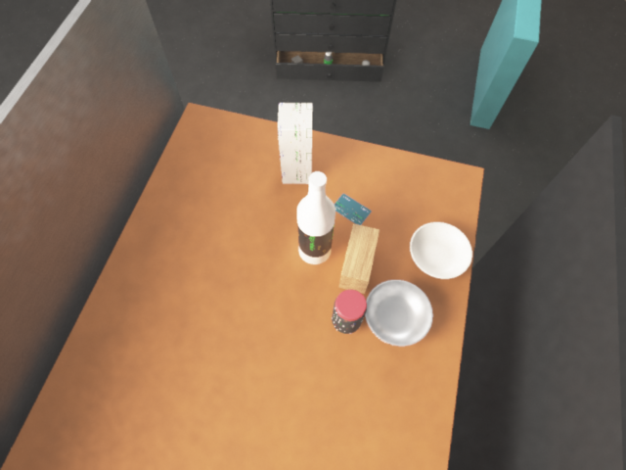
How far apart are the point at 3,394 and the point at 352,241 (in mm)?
741

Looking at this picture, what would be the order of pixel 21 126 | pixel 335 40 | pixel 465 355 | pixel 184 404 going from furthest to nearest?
1. pixel 335 40
2. pixel 465 355
3. pixel 184 404
4. pixel 21 126

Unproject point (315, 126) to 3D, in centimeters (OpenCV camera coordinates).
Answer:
(1.3, -57.2, 234.7)

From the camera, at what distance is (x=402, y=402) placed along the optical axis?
2.944 ft

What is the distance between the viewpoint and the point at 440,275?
1.00 m

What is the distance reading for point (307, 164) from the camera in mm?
1043

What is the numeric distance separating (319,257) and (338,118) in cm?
154.0

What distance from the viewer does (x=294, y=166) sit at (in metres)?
1.05

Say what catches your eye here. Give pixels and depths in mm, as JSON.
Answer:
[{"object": "bottle", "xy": [316, 221], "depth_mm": 849}, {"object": "jar", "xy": [348, 311], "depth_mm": 857}, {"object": "card", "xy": [351, 210], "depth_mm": 1090}, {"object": "box", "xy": [295, 142], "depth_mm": 971}]

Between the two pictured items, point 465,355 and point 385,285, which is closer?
point 385,285

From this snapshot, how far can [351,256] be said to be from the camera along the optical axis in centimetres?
95.0

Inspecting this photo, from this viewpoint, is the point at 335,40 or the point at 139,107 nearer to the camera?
the point at 139,107

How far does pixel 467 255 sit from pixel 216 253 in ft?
1.90

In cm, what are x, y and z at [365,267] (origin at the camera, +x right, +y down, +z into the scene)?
(11.1, 6.9, 93.9)

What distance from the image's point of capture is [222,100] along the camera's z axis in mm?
2418

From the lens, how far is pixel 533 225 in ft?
3.89

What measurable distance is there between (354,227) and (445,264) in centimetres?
23.6

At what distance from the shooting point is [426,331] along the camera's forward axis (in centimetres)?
91.7
